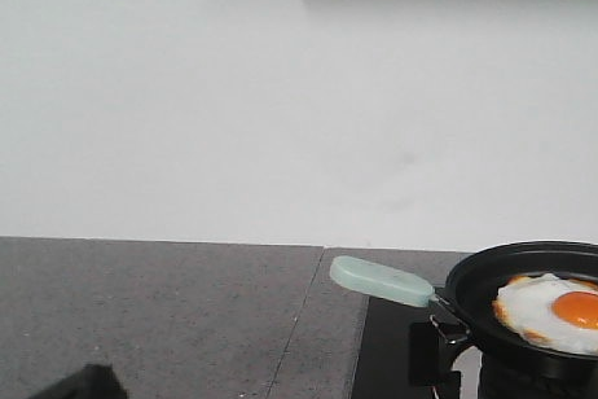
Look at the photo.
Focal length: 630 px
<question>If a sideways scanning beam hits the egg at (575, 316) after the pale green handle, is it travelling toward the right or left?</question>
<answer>Right.</answer>
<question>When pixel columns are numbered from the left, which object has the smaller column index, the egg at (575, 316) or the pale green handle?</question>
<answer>The pale green handle.</answer>
